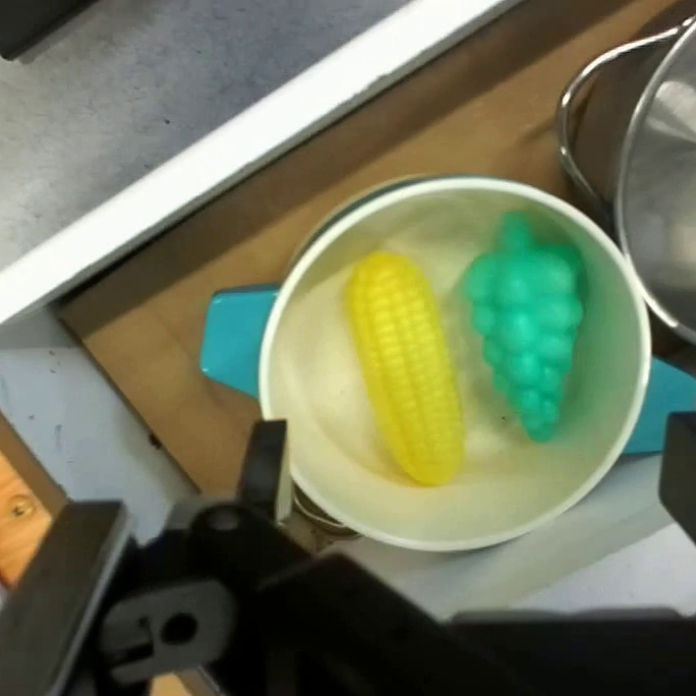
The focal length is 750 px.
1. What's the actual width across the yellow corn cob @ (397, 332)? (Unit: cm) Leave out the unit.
3.2
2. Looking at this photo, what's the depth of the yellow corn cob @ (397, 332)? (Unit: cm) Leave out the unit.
26.0
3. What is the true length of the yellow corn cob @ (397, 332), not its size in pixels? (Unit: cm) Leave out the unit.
8.8
